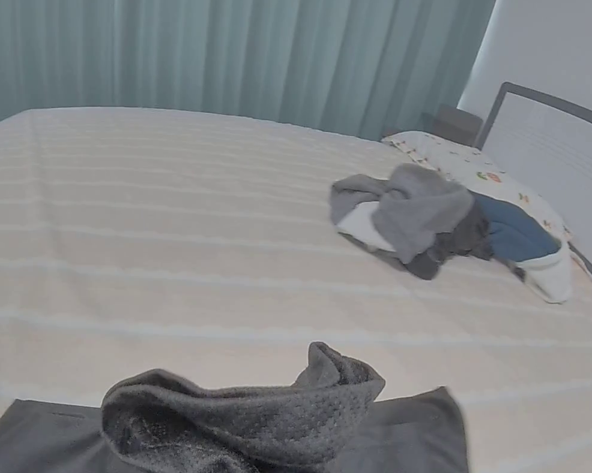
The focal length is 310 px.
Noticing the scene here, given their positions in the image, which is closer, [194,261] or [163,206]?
[194,261]

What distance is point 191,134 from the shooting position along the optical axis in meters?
0.839

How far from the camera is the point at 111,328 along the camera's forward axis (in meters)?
0.231

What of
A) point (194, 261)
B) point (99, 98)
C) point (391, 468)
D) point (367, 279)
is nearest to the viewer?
point (391, 468)

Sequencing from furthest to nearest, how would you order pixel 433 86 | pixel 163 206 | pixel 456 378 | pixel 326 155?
pixel 433 86, pixel 326 155, pixel 163 206, pixel 456 378

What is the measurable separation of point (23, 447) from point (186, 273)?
0.225 meters

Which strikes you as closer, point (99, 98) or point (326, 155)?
point (326, 155)

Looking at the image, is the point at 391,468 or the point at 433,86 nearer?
the point at 391,468

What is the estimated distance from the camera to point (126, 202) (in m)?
0.427

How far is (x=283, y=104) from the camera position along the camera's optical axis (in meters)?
1.510

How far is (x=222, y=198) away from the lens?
50.0 centimetres

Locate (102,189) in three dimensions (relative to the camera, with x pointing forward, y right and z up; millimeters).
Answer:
(455, -304, 91)

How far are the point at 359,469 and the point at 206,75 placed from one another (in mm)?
1578

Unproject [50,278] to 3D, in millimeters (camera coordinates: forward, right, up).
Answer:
(261, -251, -29)

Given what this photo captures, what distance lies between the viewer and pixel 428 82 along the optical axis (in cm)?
158.9

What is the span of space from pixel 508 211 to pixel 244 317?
1.827ft

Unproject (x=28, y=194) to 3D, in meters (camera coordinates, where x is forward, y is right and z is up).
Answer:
(0.402, -0.417, 0.095)

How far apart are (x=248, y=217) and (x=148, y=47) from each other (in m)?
1.306

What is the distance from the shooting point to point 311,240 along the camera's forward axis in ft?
1.443

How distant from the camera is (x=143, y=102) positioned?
4.532 ft

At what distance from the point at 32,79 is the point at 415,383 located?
189.2cm

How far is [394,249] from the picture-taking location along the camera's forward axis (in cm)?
41.7

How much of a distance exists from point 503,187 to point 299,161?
0.580 metres
